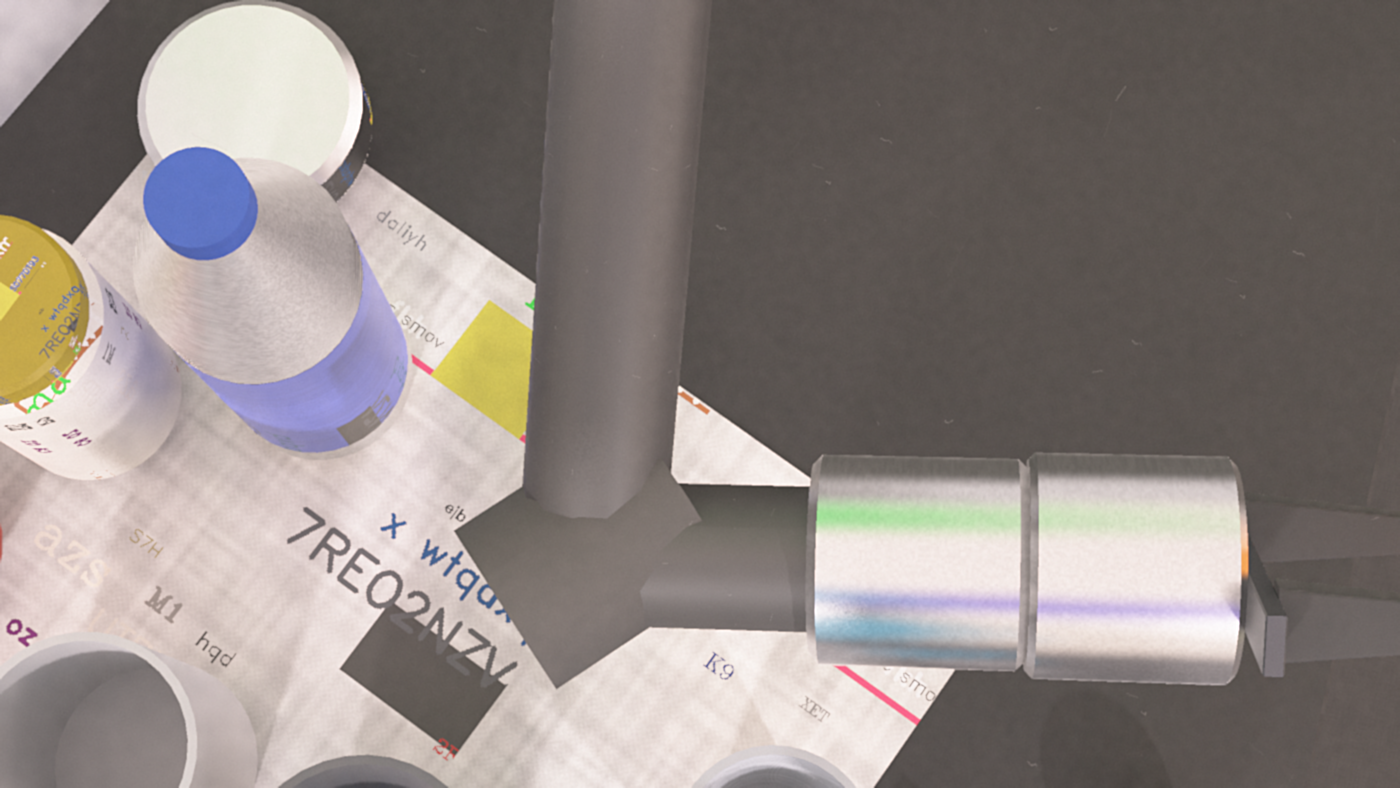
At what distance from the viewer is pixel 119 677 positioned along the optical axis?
2.538ft

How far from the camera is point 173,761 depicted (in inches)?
30.20

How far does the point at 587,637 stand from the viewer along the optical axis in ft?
2.099

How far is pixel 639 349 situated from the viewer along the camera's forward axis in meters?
0.624

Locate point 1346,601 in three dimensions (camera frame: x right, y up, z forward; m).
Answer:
(0.181, -0.058, 0.587)

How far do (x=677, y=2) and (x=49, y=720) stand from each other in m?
0.356

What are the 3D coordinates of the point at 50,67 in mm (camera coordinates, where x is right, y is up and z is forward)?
(-258, 129, 831)

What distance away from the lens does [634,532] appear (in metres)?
0.635

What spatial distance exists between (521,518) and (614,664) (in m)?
0.155

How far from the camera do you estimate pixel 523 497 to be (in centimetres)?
64.9

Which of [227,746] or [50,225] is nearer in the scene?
[227,746]

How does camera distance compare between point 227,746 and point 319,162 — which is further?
point 319,162

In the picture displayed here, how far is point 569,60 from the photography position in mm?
605

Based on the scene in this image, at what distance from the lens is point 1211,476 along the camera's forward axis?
2.042 ft

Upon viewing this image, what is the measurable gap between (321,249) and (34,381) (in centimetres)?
10.5

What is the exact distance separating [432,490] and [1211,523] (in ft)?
1.019

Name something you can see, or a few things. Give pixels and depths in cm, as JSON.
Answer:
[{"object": "bottle", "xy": [271, 301], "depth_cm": 63.1}]

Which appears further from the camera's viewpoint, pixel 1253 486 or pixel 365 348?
pixel 1253 486
